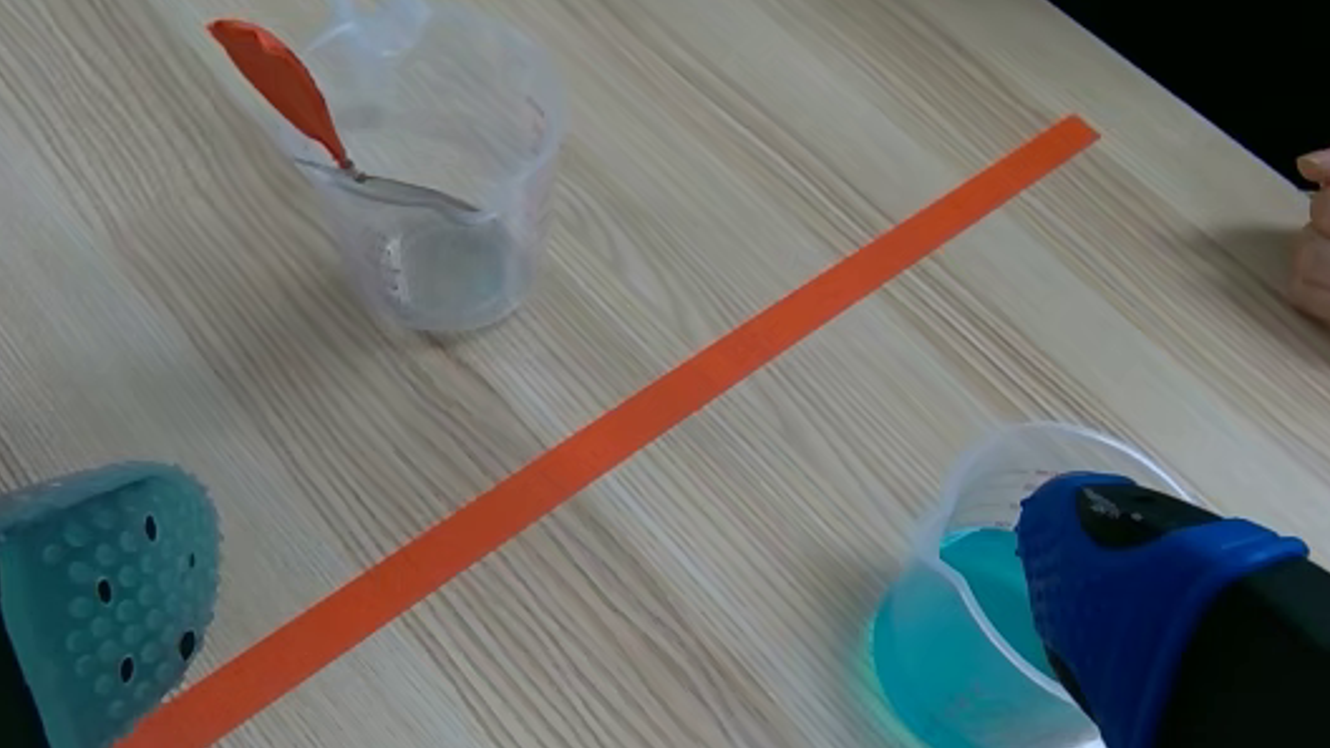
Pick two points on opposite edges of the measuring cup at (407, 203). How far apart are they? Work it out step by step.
Actual size ~ 11.5 cm
Edge pixels: (376, 313), (464, 10)
Size in the image = sqrt((464 - 376)**2 + (313 - 10)**2) = 316 px
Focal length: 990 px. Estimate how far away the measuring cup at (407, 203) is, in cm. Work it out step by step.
Depth = focal length * actual size / size in the image = 990 * 11.5 / 316 = 36.0 cm
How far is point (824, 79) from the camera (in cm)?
49.2
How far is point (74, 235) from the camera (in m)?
0.386
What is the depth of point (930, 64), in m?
0.508
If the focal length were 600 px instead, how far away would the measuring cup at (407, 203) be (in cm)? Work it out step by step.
Depth = focal length * actual size / size in the image = 600 * 11.5 / 316 = 21.8 cm
